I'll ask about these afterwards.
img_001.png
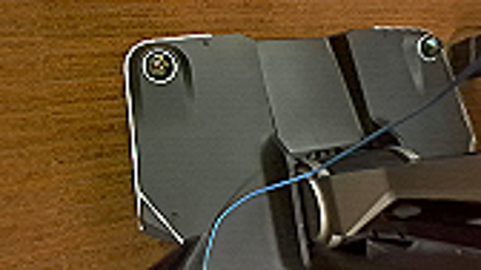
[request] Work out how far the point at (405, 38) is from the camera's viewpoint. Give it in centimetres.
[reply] That's 54.7 centimeters.
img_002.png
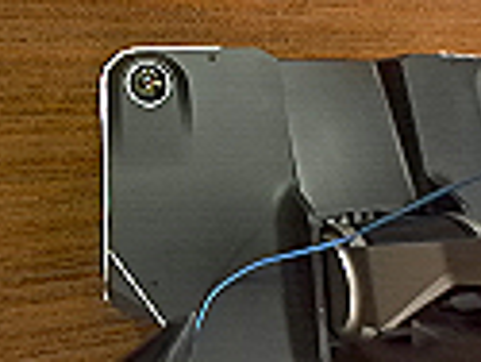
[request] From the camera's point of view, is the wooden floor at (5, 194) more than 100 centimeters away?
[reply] Nope
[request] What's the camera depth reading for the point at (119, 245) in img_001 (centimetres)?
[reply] Somewhere near 65.1 centimeters.
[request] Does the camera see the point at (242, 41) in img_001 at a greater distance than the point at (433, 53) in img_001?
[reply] Nope
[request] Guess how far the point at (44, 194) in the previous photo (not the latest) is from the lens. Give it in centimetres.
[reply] About 59.9 centimeters.
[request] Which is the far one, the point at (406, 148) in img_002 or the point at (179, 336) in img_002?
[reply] The more distant is the point at (406, 148) in img_002.
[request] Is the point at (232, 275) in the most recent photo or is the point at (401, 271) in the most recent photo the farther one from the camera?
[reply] Farther: the point at (232, 275) in the most recent photo
